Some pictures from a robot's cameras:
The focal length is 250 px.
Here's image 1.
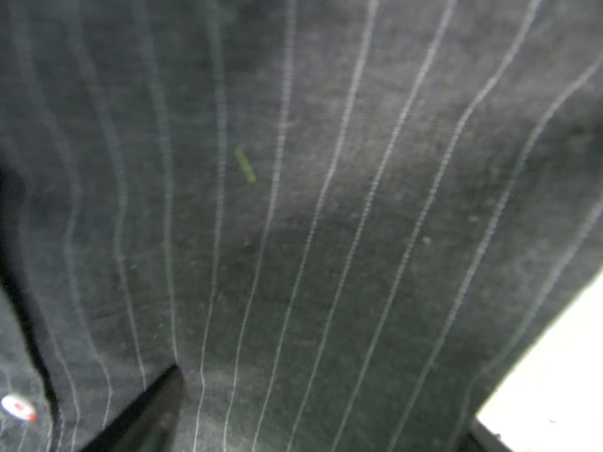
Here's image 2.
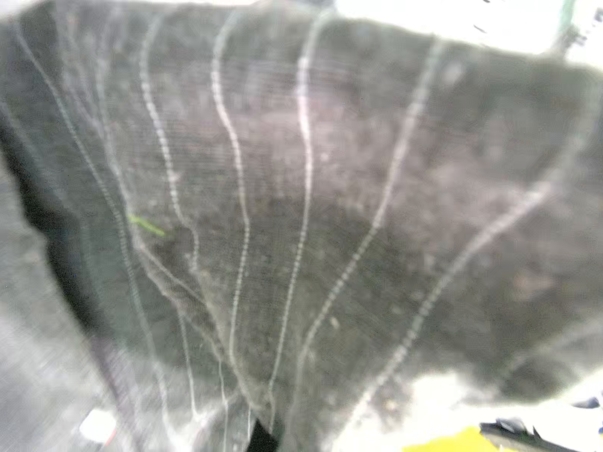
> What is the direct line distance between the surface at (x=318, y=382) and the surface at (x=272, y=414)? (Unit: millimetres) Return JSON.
{"estimate_mm": 15}
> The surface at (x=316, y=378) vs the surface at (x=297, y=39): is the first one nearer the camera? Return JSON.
{"estimate": false}
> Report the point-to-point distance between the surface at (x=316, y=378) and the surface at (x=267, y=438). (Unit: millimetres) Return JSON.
{"estimate_mm": 19}
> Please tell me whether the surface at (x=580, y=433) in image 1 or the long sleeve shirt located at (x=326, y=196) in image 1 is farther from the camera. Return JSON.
{"estimate": "surface at (x=580, y=433) in image 1"}
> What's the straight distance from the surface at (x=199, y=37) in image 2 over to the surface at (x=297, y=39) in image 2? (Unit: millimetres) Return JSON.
{"estimate_mm": 21}
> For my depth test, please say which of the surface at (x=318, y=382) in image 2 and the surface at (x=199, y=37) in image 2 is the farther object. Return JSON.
{"estimate": "surface at (x=318, y=382) in image 2"}
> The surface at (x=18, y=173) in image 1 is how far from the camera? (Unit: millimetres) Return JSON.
{"estimate_mm": 68}
